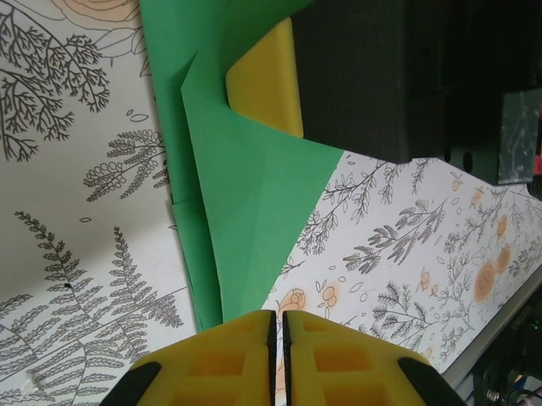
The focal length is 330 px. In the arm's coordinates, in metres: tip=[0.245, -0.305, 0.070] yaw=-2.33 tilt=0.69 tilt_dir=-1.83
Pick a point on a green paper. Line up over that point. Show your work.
Green paper: pixel (264, 177)
Where the gripper would land: (201, 271)
Error right in the picture ≈ 0.031 m
Error up in the picture ≈ 0.038 m
Picture right, in the arm's axes = (cos(yaw), sin(yaw)) = (cos(-2.33), sin(-2.33)) = (-0.688, -0.725)
Picture up, in the arm's axes = (-sin(yaw), cos(yaw)) = (0.725, -0.688)
Move = error right * picture right + error up * picture up = 0.031 * (-0.688, -0.725) + 0.038 * (0.725, -0.688) = (0.006, -0.049) m
Goal = tip + move = (0.245, -0.305) + (0.006, -0.049) = (0.251, -0.354) m
Distance to move = sqrt(0.006^2 + (-0.049)^2) = 0.049 m
Already lined up (within 0.02 m)? 0.049 >= 0.02, so no
